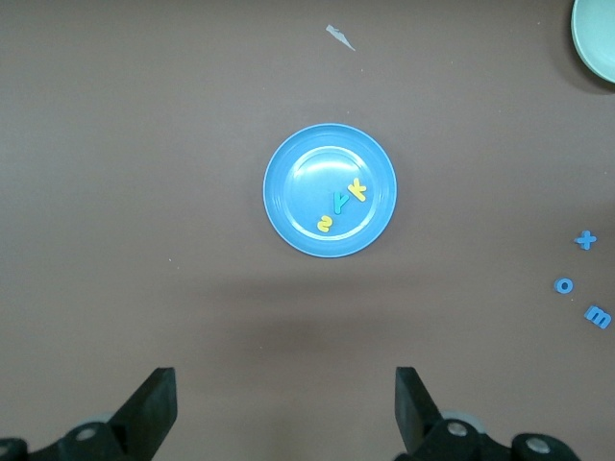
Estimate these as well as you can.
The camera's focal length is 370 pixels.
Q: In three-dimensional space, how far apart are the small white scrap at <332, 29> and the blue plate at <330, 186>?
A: 23.2cm
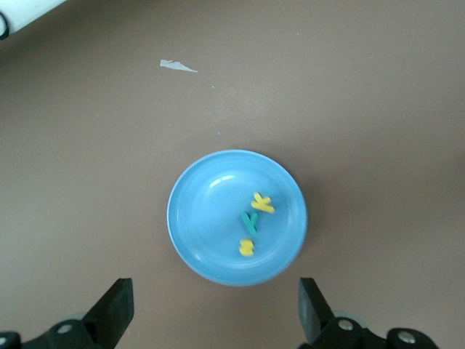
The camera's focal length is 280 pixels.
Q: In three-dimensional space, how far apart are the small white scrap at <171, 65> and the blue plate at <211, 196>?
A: 19.4cm
